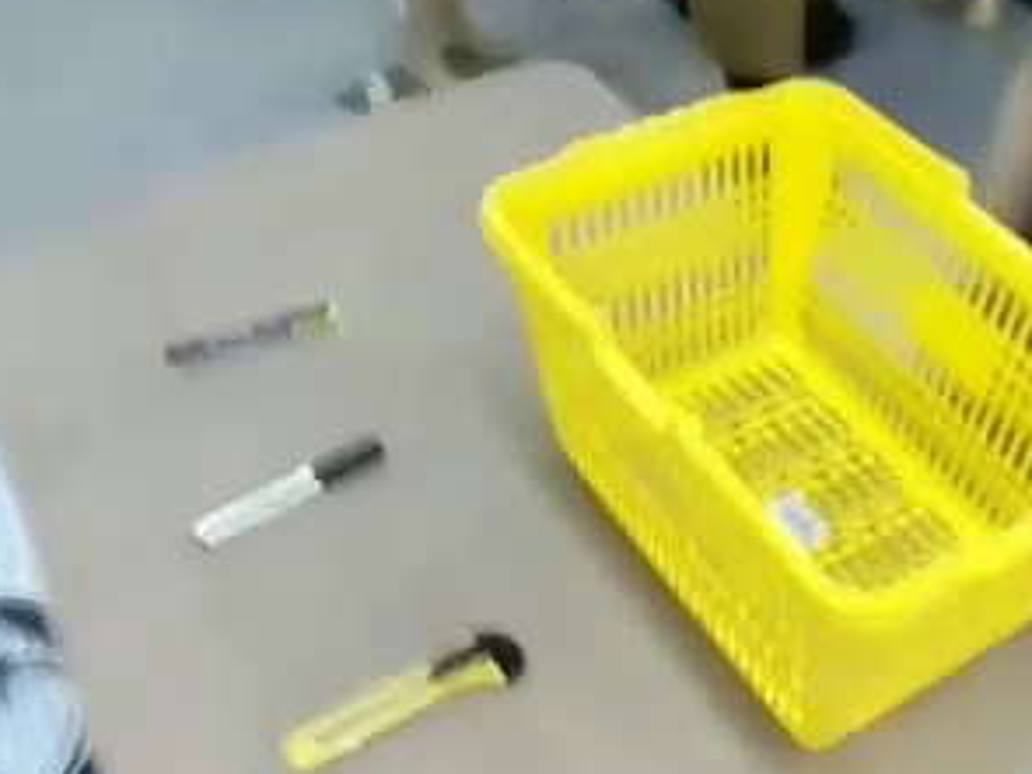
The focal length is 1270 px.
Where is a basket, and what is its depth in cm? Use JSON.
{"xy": [865, 415], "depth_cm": 84.1}
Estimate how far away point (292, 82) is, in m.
2.798
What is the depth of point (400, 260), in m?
0.961
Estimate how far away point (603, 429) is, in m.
0.713
